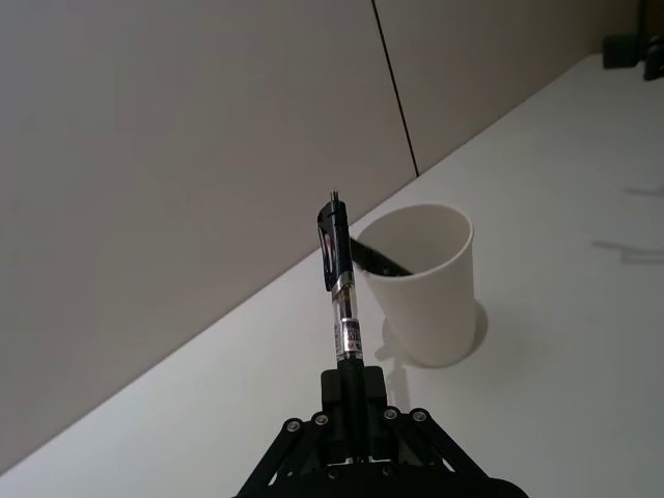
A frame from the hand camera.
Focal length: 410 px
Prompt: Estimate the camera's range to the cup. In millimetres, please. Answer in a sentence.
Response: From where the picture was taken, the cup is about 271 mm away.

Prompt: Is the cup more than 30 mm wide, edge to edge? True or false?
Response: True

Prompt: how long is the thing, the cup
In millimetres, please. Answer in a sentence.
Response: The overall length of the cup works out to 118 mm.

